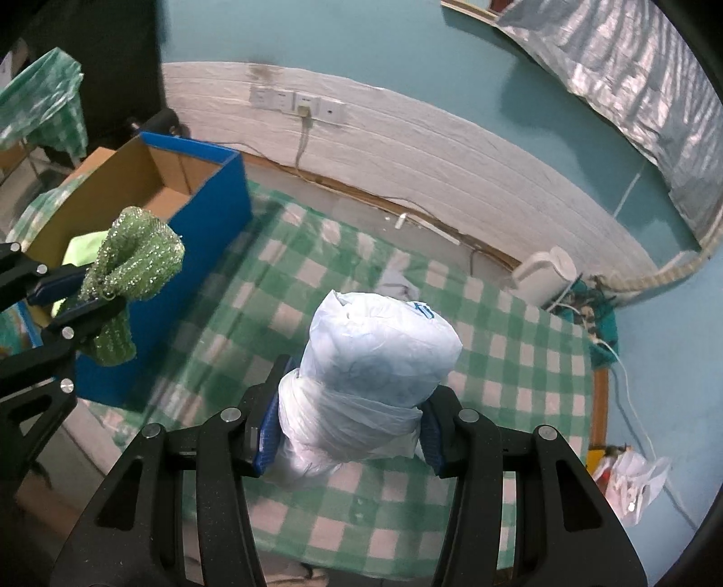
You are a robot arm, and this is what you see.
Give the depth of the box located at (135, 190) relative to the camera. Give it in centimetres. Roughly 34 centimetres from the viewpoint.
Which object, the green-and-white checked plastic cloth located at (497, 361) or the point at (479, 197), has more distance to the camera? It's the point at (479, 197).
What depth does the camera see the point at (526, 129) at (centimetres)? About 53 centimetres from the camera.
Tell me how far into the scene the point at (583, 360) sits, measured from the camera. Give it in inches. Roughly 13 inches from the viewpoint.
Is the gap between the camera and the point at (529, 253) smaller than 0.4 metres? nope
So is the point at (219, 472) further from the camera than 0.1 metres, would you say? nope
